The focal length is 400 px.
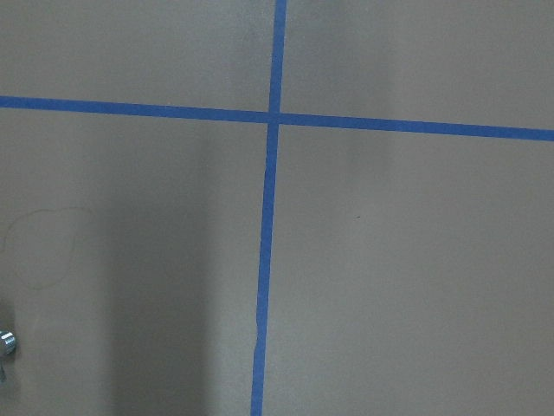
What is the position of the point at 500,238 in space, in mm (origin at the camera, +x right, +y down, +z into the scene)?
(203, 29, 363)

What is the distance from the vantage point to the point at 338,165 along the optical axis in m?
0.359

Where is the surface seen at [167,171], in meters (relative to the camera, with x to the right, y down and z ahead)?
(-0.097, -0.031, 0.355)

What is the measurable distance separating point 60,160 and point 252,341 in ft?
0.765

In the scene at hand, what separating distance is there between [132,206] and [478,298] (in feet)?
1.057

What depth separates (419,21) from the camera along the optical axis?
1.185 feet

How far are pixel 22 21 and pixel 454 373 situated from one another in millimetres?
498

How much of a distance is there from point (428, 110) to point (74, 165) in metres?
0.320

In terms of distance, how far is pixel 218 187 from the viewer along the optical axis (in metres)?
0.356

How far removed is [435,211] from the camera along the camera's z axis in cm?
36.1

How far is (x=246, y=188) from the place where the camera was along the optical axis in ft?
1.170

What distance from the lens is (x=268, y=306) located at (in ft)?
1.171

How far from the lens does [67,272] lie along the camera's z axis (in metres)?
0.352

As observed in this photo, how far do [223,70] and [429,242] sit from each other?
24.1cm

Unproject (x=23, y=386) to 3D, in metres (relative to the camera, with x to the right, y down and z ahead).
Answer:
(-0.224, 0.158, 0.351)

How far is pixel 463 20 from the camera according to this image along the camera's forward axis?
0.362 metres

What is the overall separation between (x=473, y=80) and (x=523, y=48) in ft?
0.182

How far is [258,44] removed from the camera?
35.7cm
